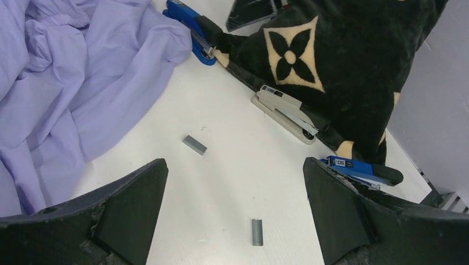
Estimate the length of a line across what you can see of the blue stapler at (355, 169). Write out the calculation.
True size ≈ 14.4 cm
Endpoints: (323, 159), (399, 183)
Apparent size = √((399 − 323)² + (183 − 159)²) = 80 px
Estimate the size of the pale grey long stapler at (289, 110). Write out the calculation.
True size ≈ 13.8 cm
Endpoints: (260, 88), (317, 132)
Apparent size = √((317 − 260)² + (132 − 88)²) = 72 px
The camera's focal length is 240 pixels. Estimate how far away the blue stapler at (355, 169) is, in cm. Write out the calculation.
Depth = focal length × true size / apparent size = 240 × 14.4 / 80 = 43.2 cm
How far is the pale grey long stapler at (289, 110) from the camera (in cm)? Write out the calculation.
Depth = focal length × true size / apparent size = 240 × 13.8 / 72 = 46.0 cm
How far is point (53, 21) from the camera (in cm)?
33.1
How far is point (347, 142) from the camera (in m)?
0.51
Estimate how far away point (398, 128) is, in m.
0.69
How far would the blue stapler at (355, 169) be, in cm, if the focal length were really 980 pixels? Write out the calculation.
Depth = focal length × true size / apparent size = 980 × 14.4 / 80 = 176.4 cm
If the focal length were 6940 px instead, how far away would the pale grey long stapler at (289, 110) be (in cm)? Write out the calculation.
Depth = focal length × true size / apparent size = 6940 × 13.8 / 72 = 1330.2 cm
